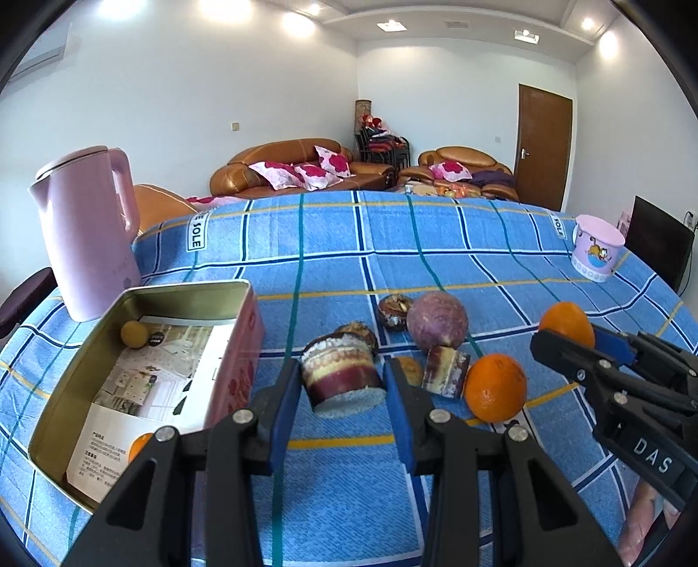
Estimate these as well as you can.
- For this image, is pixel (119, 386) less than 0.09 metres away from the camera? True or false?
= False.
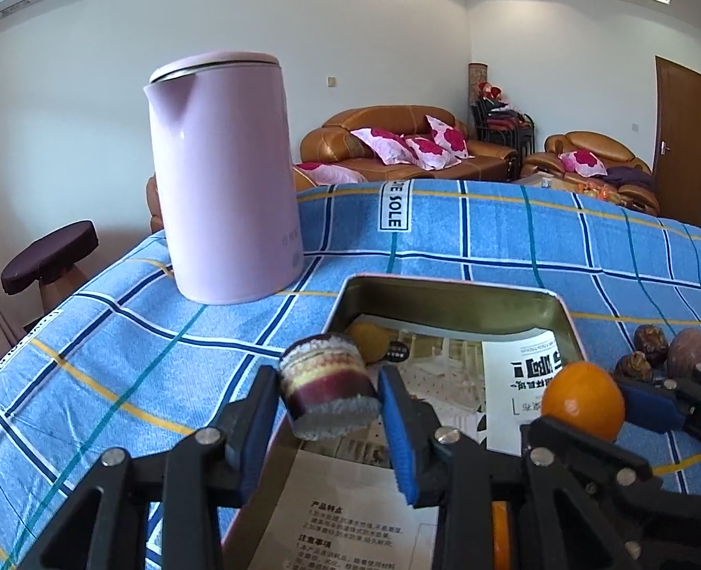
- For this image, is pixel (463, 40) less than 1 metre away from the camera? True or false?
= False.
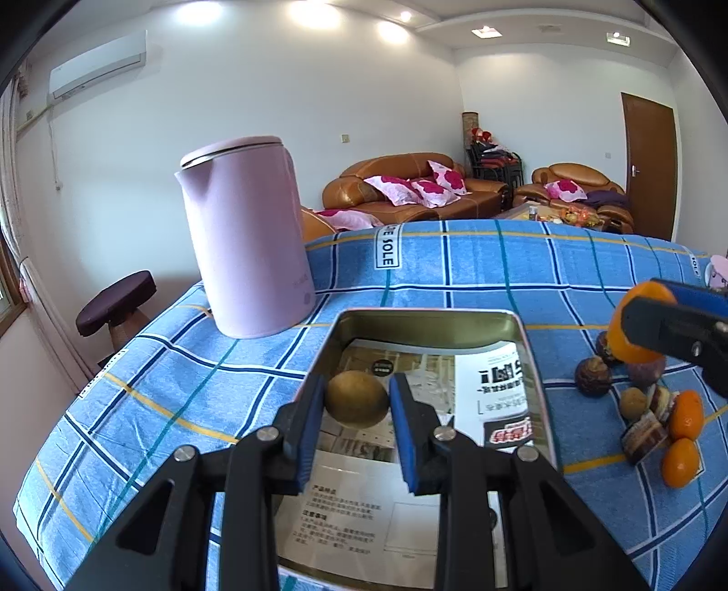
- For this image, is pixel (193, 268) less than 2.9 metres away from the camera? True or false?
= True.
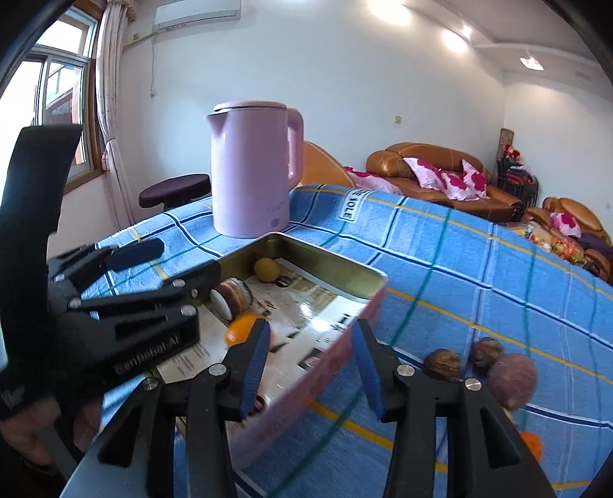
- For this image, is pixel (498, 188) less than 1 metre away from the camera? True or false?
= False.
